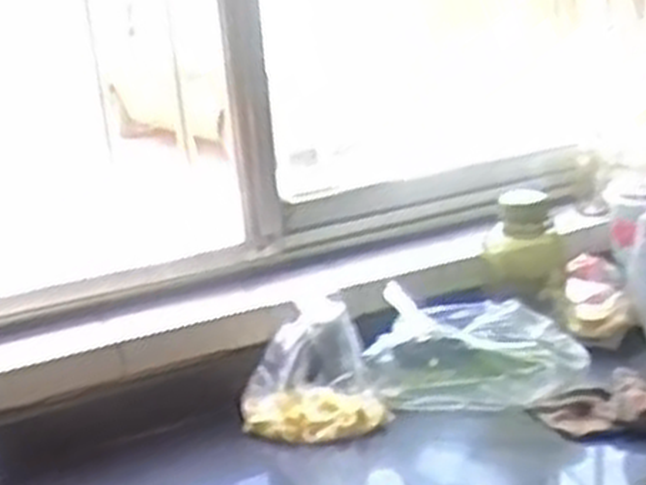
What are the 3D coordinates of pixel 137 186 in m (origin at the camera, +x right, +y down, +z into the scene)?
(-0.277, -0.084, 1.631)

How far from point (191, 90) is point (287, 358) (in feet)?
1.524

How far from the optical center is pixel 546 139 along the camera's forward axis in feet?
6.862

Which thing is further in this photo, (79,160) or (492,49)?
(492,49)

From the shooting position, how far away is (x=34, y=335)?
138.0cm

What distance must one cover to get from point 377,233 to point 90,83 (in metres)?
0.471

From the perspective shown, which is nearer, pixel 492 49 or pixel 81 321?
pixel 81 321

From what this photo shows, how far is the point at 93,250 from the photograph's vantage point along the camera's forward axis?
164.8 centimetres

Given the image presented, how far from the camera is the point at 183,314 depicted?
137.9cm

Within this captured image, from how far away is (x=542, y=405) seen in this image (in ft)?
4.299

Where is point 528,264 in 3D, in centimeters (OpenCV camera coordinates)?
(27.0, 2.9, 140.1)

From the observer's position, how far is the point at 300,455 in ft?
4.341

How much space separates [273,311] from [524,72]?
1010 mm

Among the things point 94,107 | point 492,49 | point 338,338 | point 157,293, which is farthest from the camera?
point 492,49

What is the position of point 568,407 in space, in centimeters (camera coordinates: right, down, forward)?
(30.1, 20.2, 129.6)

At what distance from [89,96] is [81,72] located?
0.036m

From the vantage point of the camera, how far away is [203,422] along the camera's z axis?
1343 millimetres

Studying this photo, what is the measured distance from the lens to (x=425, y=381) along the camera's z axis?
1398 millimetres

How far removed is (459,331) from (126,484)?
455 millimetres

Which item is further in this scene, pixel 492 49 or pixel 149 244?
pixel 492 49

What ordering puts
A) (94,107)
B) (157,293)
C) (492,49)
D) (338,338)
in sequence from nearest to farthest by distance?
(338,338)
(157,293)
(94,107)
(492,49)

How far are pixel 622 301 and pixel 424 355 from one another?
291 millimetres

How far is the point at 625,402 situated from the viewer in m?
1.277
